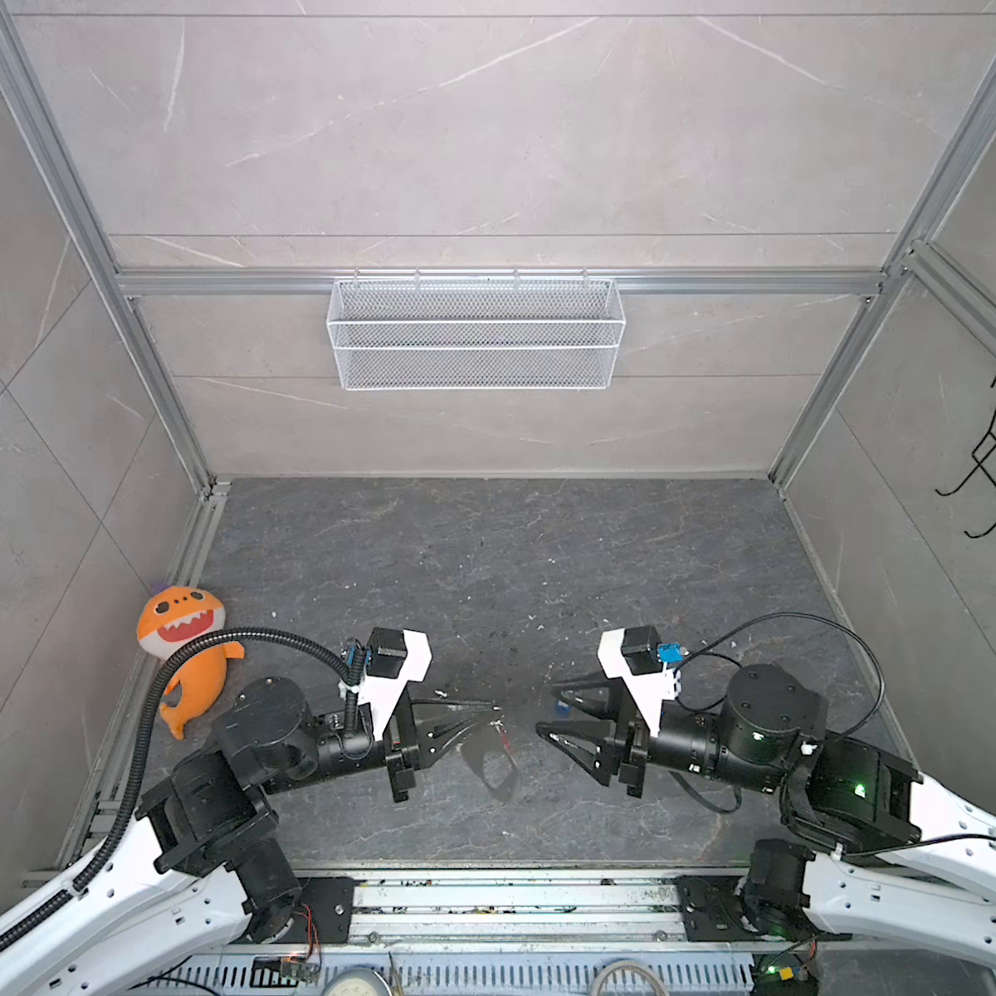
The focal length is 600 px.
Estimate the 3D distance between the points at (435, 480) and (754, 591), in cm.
62.9
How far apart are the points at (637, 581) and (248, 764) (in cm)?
77.8
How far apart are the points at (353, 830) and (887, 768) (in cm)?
62.8
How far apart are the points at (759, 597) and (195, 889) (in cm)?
94.1
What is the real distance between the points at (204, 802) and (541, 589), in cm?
68.4
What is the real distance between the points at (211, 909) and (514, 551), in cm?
69.9
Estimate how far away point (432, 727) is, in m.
0.526
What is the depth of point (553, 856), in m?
0.795
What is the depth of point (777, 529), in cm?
115.8
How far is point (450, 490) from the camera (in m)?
1.213
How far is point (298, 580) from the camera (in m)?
1.073
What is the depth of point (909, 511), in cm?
94.5
